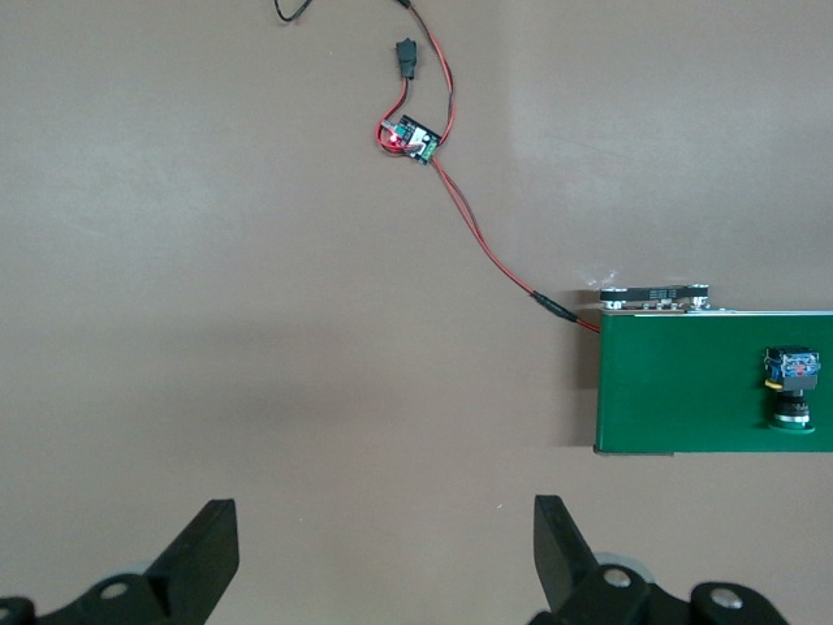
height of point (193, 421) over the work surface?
Its height is 0.0 cm.

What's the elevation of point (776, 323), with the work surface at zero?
Its height is 7.1 cm.

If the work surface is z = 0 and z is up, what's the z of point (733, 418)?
It's 7.3 cm up.

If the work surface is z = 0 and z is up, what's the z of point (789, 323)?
Its height is 7.1 cm.

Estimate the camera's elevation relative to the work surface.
The camera is at 58.3 cm.

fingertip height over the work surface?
The tips are 43.2 cm up.

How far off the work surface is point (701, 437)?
Its height is 7.3 cm.

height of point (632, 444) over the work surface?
It's 7.1 cm up.

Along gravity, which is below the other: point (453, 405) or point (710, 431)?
Point (453, 405) is lower.

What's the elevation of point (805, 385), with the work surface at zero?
Its height is 8.4 cm.

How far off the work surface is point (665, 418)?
It's 7.2 cm up.

